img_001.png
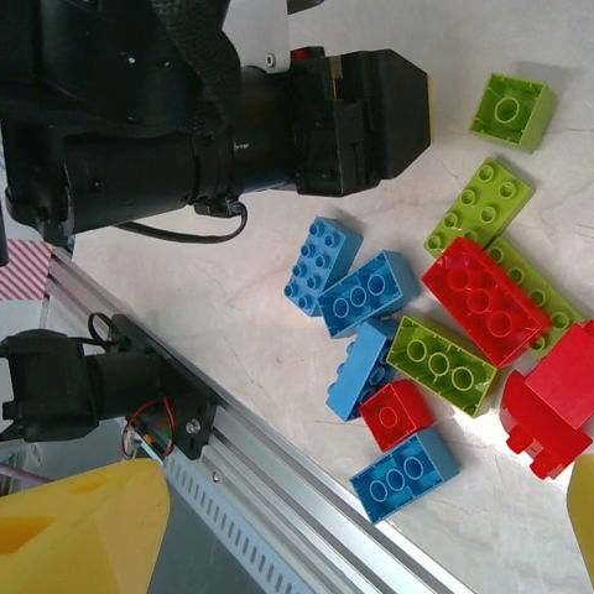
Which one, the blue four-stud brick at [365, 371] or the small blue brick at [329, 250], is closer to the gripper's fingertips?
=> the blue four-stud brick
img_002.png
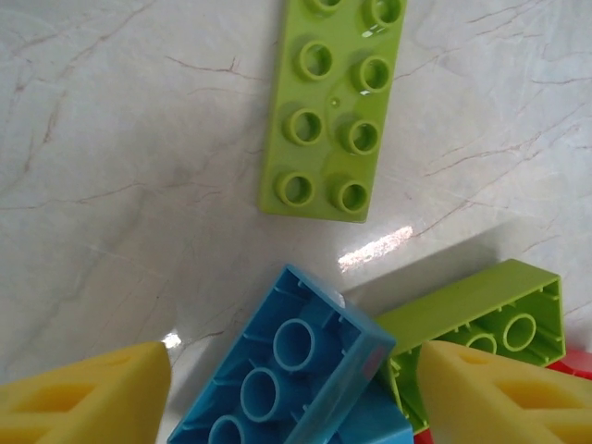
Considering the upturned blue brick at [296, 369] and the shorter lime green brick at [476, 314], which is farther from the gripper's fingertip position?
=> the shorter lime green brick
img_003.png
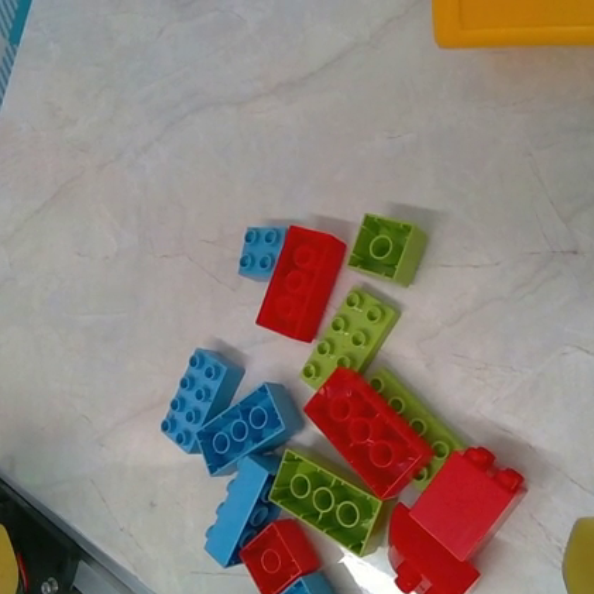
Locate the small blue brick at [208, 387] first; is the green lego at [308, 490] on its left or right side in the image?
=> right
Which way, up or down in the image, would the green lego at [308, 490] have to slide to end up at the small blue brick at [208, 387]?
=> up
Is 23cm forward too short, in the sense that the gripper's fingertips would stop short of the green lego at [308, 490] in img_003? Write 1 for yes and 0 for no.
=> 0
